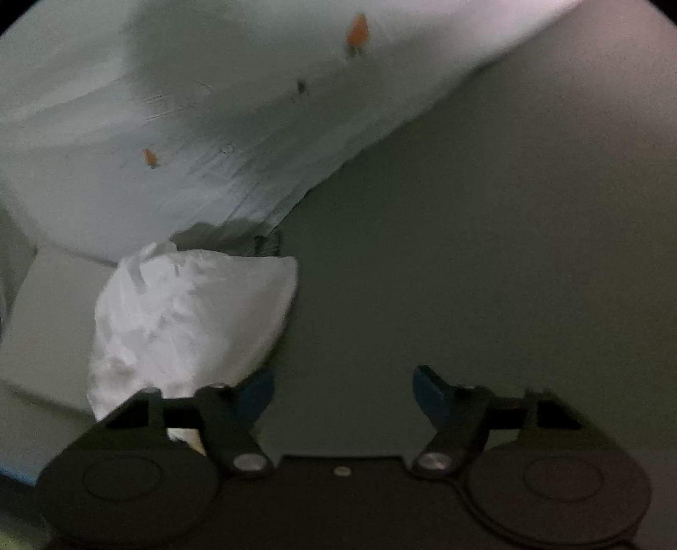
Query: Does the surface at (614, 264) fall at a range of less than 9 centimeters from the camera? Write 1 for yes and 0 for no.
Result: 0
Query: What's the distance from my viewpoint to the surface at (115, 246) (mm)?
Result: It's 691 millimeters away.
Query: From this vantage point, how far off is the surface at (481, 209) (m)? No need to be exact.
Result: Close to 0.25 meters.
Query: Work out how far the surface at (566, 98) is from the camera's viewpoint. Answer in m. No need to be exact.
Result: Somewhere near 0.20 meters.
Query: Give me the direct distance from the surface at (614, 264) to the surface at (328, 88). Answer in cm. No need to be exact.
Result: Around 49 centimeters, point to point.
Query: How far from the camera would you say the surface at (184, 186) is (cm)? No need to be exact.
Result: Depth: 60 centimeters.
